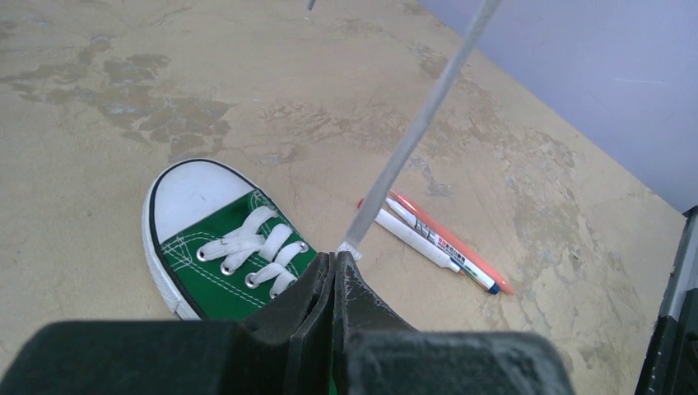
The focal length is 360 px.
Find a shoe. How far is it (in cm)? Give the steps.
Position in the image: (229, 253)
Endpoints: (158, 287), (266, 195)
Size in pixels = √((266 - 158)² + (287 - 195)²) = 142 px
Physical size ≈ 8.6 cm
Depth = focal length × physical size / size in pixels = 360 × 8.6 / 142 = 21.8 cm
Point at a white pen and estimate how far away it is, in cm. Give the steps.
Position in the image: (427, 234)
Endpoints: (385, 199), (498, 291)
Size in pixels = √((498 - 385)² + (291 - 199)²) = 146 px
Physical size ≈ 12.7 cm
Depth = focal length × physical size / size in pixels = 360 × 12.7 / 146 = 31.3 cm
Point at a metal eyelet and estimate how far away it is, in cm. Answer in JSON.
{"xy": [250, 284], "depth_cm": 20.9}
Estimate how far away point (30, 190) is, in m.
0.237
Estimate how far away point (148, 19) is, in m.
0.384
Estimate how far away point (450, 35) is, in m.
0.630
